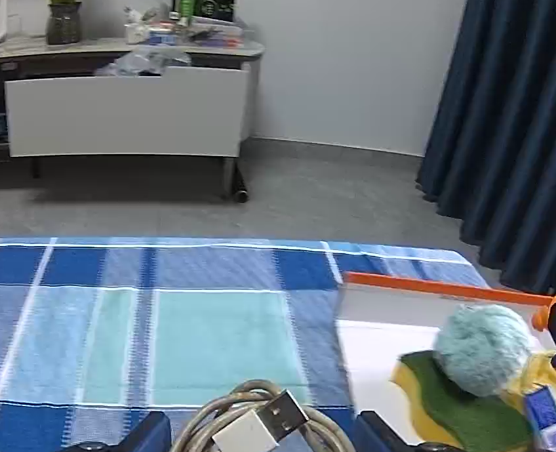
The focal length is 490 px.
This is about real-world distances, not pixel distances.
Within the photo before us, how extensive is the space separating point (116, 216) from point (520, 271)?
1.116m

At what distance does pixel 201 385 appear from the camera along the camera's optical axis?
1.074 feet

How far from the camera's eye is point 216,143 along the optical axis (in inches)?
48.73

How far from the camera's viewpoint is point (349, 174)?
1.764 metres

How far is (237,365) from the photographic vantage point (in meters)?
0.350

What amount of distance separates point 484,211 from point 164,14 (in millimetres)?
1133

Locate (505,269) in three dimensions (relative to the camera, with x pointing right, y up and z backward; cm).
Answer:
(64.3, -10.4, -127.5)

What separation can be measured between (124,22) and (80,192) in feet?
1.736

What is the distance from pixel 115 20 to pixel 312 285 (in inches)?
48.82

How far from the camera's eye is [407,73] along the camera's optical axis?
1.681m

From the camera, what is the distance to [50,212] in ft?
4.117

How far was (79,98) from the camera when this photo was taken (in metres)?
1.091

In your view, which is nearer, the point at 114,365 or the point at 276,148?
the point at 114,365

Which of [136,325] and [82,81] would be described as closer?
[136,325]

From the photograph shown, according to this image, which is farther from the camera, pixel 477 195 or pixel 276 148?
pixel 276 148

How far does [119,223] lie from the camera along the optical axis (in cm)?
125.0

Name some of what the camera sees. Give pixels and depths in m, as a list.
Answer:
- blue checked cloth (108, 336): 0.354 m
- teal yarn ball (482, 348): 0.290 m
- orange-rimmed white box (408, 299): 0.405 m
- small blue packet (550, 424): 0.278 m

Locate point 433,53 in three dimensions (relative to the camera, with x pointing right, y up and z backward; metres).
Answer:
(0.556, 0.643, -1.647)
